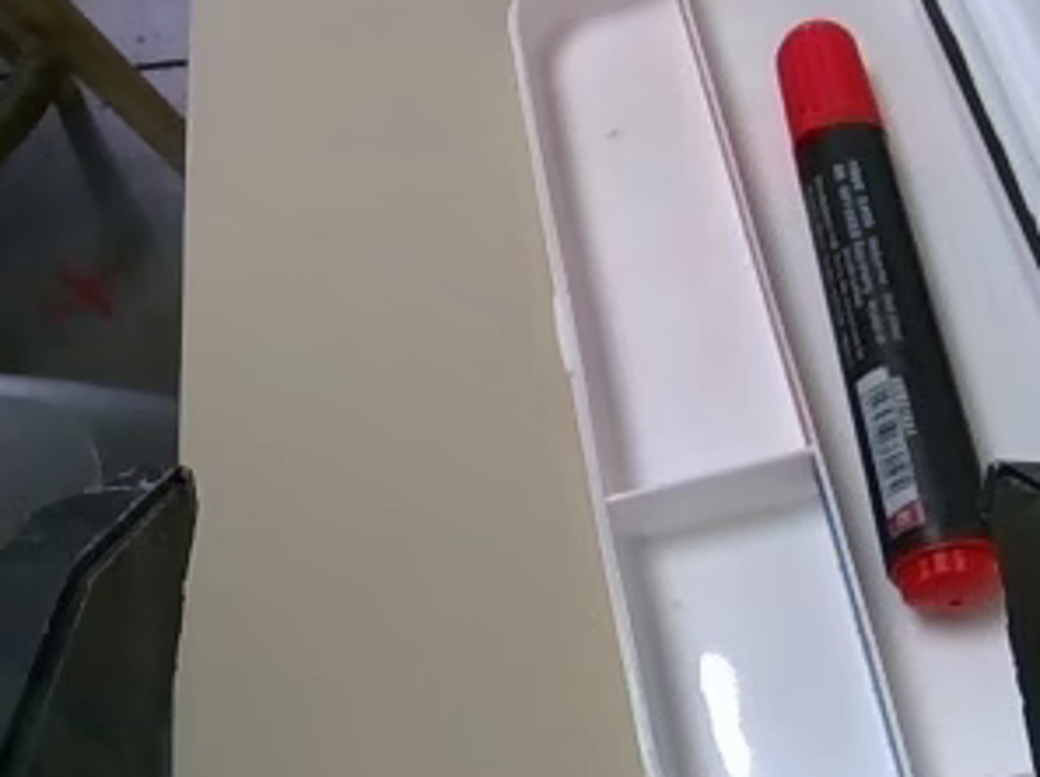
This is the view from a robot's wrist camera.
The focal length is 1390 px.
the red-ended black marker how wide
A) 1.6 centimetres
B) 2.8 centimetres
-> A
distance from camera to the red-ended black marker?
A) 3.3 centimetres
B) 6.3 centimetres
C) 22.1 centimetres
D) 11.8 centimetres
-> C
